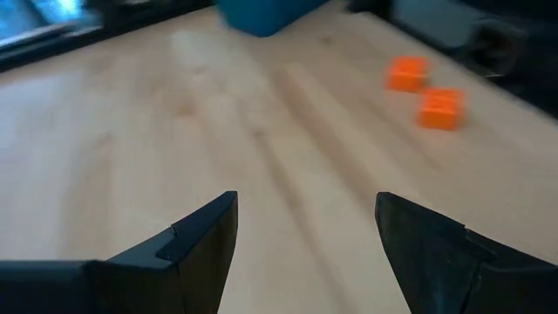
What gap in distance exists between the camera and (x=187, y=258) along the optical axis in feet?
0.21

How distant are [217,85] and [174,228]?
0.30 metres

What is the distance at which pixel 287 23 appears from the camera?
0.42 m

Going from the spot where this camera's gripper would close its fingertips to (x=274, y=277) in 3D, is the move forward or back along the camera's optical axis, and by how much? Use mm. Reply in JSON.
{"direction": "forward", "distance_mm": 77}

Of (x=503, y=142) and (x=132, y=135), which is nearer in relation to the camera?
(x=503, y=142)

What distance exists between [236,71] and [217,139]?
0.12m

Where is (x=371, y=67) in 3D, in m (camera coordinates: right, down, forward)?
(0.104, -0.106, 0.325)

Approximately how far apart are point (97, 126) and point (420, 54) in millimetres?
389

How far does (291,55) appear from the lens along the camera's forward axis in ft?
1.21

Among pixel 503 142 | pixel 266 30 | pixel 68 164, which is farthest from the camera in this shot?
pixel 266 30

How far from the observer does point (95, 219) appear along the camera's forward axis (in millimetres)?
241

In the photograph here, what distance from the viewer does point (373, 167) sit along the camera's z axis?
232 millimetres

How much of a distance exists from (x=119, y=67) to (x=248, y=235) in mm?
362

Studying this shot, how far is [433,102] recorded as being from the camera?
24.3 cm

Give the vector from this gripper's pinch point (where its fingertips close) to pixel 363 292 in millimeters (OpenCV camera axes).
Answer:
(40, 62, 63)

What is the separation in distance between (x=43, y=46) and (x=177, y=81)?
303mm

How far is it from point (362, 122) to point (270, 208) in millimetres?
121

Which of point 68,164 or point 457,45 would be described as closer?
point 68,164

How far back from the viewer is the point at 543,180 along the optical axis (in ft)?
0.66

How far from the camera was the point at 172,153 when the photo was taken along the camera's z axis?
28.1 centimetres

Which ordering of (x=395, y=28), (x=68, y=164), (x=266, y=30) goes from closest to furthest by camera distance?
(x=68, y=164) < (x=395, y=28) < (x=266, y=30)

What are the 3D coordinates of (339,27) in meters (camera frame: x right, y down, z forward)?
(0.083, -0.188, 0.400)

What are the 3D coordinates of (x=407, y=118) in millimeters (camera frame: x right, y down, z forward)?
(118, -39, 263)

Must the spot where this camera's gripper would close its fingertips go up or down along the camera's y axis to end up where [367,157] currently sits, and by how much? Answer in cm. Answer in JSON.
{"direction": "up", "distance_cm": 2.1}

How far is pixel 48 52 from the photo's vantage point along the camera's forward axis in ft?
1.57

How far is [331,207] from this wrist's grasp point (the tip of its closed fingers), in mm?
110

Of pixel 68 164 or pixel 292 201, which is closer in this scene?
pixel 292 201
